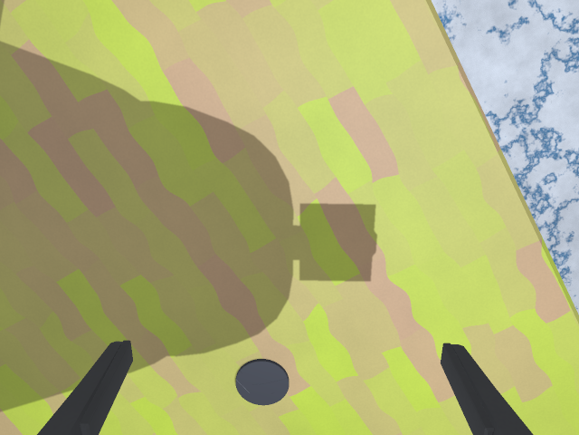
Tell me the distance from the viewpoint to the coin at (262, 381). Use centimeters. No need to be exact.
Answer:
Maybe 22 centimeters.
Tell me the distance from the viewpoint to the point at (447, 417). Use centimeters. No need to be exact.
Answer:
Maybe 22 centimeters.
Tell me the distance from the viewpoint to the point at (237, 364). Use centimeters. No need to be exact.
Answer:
Maybe 22 centimeters.
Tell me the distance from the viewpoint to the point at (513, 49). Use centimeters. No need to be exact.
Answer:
Maybe 73 centimeters.
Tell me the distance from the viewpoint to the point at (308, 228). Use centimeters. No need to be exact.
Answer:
Maybe 19 centimeters.
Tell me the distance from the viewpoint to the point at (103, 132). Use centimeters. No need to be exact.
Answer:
Maybe 18 centimeters.
